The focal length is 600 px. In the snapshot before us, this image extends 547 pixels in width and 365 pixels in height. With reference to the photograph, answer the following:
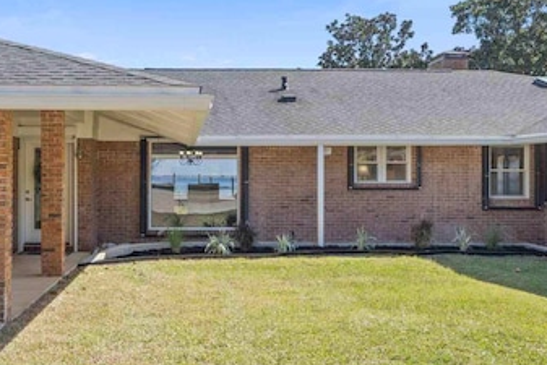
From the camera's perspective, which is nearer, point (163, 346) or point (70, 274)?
point (163, 346)

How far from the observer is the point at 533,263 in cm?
1188

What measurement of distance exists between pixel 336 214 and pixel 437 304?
244 inches

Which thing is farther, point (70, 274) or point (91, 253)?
point (91, 253)

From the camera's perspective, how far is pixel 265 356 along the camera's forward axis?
5.57 m

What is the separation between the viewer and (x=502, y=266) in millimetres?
11318

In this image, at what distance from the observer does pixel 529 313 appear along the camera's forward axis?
7.59m

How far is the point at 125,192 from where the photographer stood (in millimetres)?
13385

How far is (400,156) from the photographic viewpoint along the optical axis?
14465 mm

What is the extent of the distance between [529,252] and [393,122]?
3.95 m

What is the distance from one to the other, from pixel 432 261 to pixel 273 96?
616 centimetres

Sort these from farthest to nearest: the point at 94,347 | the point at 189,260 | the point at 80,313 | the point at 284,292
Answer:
the point at 189,260 > the point at 284,292 > the point at 80,313 > the point at 94,347

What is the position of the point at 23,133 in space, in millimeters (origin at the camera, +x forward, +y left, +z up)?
(11917, 5196, 1011)

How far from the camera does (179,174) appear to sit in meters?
13.8

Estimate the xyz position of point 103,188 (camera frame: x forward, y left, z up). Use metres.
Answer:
(13.31, 3.89, -0.15)

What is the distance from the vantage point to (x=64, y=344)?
568cm

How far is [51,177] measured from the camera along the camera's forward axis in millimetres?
9144

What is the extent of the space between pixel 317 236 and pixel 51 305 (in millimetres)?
7442

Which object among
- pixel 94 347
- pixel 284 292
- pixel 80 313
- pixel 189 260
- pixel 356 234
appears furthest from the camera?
pixel 356 234

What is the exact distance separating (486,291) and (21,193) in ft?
28.9

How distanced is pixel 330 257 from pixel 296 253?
755 mm

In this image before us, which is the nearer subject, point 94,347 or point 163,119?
point 94,347

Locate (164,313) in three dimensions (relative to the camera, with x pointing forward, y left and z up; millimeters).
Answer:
(7101, 1309, -1574)
